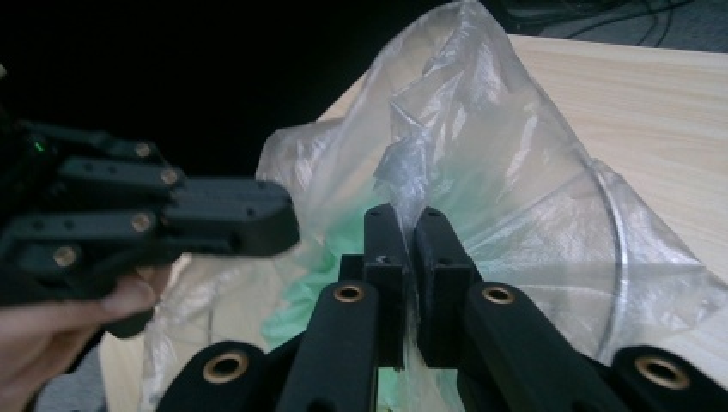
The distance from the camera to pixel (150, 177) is 5.5 inches.
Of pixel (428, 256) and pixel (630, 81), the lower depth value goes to pixel (428, 256).
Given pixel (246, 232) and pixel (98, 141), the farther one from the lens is pixel (98, 141).
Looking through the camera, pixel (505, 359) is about 2.1 inches away.
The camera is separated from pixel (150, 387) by 13.9 inches.
